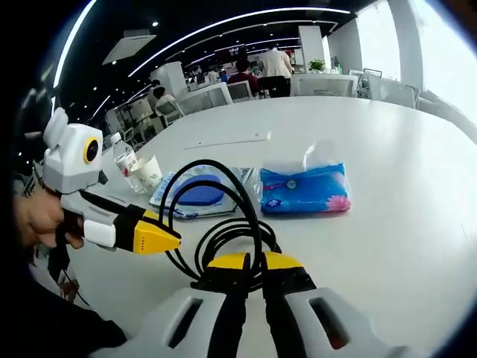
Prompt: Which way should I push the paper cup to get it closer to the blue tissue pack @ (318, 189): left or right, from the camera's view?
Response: Right.

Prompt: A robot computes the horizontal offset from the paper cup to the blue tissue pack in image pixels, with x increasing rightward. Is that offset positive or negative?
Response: Positive.

